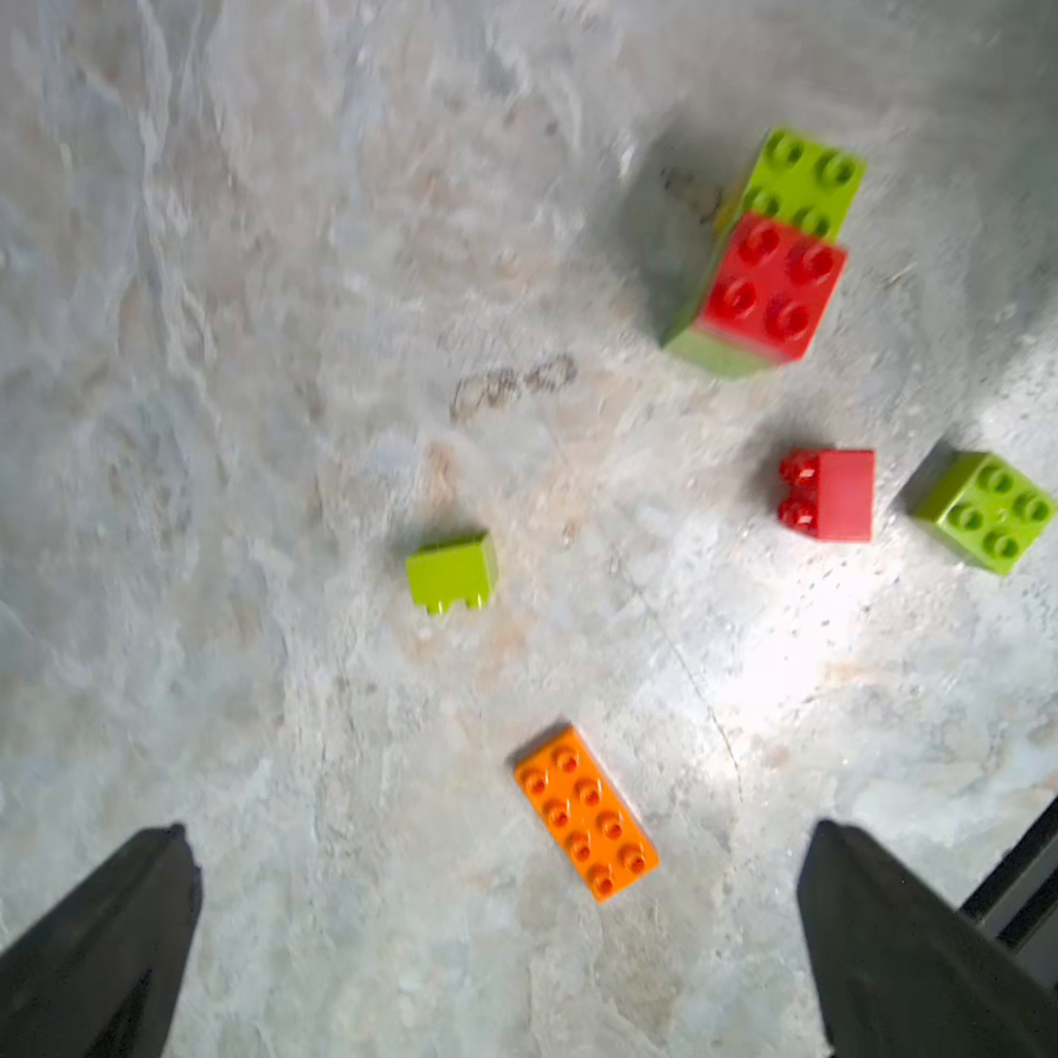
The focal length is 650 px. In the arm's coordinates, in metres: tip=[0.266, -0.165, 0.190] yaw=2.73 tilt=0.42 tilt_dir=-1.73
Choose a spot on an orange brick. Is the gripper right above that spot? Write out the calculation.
Orange brick: at (593, 825)
Spot straight below the gripper: (543, 582)
Offset right in the image: about 0.021 m
Offset up in the image: about -0.096 m
Image right, in the arm's axes = (cos(yaw), sin(yaw)) = (cos(2.73), sin(2.73)) = (-0.916, 0.400)
Image up, in the arm's axes = (-sin(yaw), cos(yaw)) = (-0.400, -0.916)
Move = offset right * image right + offset up * image up = 0.021 * (-0.916, 0.400) + (-0.096) * (-0.400, -0.916) = (0.019, 0.096) m
Goal = tip + move = (0.266, -0.165) + (0.019, 0.096) = (0.285, -0.069) m
Distance to move = sqrt(0.019^2 + 0.096^2) = 0.098 m
Lined up (within 0.02 m)? 0.098 >= 0.02, so no
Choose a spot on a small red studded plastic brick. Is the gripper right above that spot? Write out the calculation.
Small red studded plastic brick: at (773, 284)
Spot straight below the gripper: (543, 582)
Offset right in the image: about 0.070 m
Offset up in the image: about 0.098 m
Image right, in the arm's axes = (cos(yaw), sin(yaw)) = (cos(2.73), sin(2.73)) = (-0.916, 0.400)
Image up, in the arm's axes = (-sin(yaw), cos(yaw)) = (-0.400, -0.916)
Move = offset right * image right + offset up * image up = 0.070 * (-0.916, 0.400) + 0.098 * (-0.400, -0.916) = (-0.103, -0.062) m
Goal = tip + move = (0.266, -0.165) + (-0.103, -0.062) = (0.163, -0.227) m
Distance to move = sqrt((-0.103)^2 + (-0.062)^2) = 0.120 m
Lined up (within 0.02 m)? 0.120 >= 0.02, so no
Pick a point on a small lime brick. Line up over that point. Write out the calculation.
Small lime brick: at (986, 510)
Spot straight below the gripper: (543, 582)
Offset right in the image: about 0.166 m
Offset up in the image: about 0.031 m
Image right, in the arm's axes = (cos(yaw), sin(yaw)) = (cos(2.73), sin(2.73)) = (-0.916, 0.400)
Image up, in the arm's axes = (-sin(yaw), cos(yaw)) = (-0.400, -0.916)
Move = offset right * image right + offset up * image up = 0.166 * (-0.916, 0.400) + 0.031 * (-0.400, -0.916) = (-0.164, 0.038) m
Goal = tip + move = (0.266, -0.165) + (-0.164, 0.038) = (0.102, -0.127) m
Distance to move = sqrt((-0.164)^2 + 0.038^2) = 0.168 m
Lined up before the move (within 0.02 m)? 0.168 >= 0.02, so no
